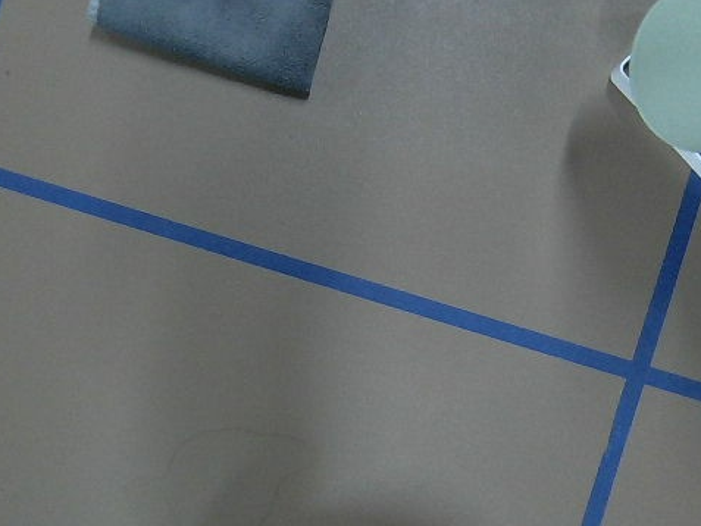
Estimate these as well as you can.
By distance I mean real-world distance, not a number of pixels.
For the log: distance between the point at (191, 298) and the point at (11, 492)?
Answer: Approximately 14.6 centimetres.
What distance is the point at (97, 137) from the camera at?
Answer: Approximately 37.1 centimetres.
What's the distance from my viewpoint to the point at (3, 357)?
Answer: Approximately 37.0 centimetres.
